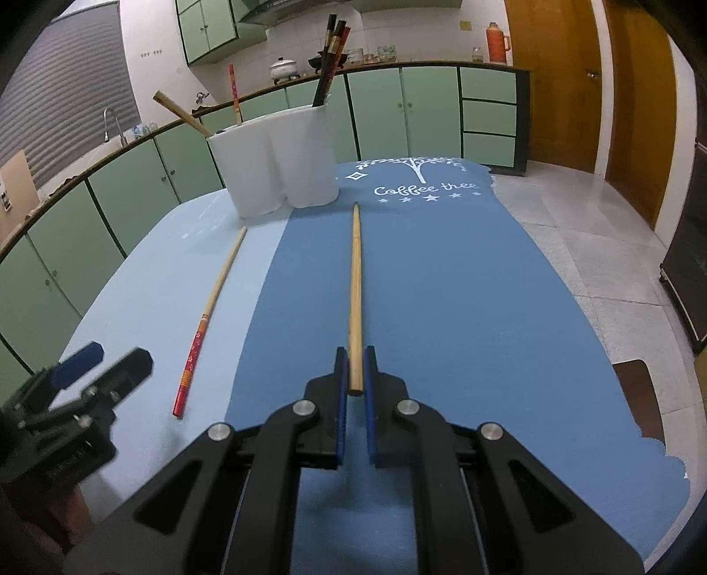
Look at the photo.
Am I right that the dark blue mat seen at (442, 288) is closer to the camera than the white utensil holder seen at (274, 162), or not?
=> yes
depth from camera for the plain wooden chopstick seen at (355, 288)
Report lengths in centimetres. No need to be exact. Reply in plain English.
=> 18 centimeters, roughly.
From where this photo was taken, how far away is the spot at pixel (434, 217) in centimetres? No need to be exact. Reply in plain English.
=> 26 centimeters or so.
Looking at this photo, what's the depth of the spot at pixel (297, 429) in centimetres? No need to be exact. Reply in plain English.
=> Its depth is about 7 centimeters.
Work out how far the spot at pixel (317, 103) is from the camera's viewpoint. Report lengths in centimetres. No need to be exact. Reply in plain English.
=> Maybe 24 centimeters.
Which object has the greater depth, the spot at pixel (386, 204) or the spot at pixel (298, 277)? Reply in plain English.
=> I think the spot at pixel (386, 204).
Report the depth value at the spot at pixel (472, 130). Report lengths in centimetres. No need to be exact. Reply in plain English.
=> It's about 142 centimeters away.
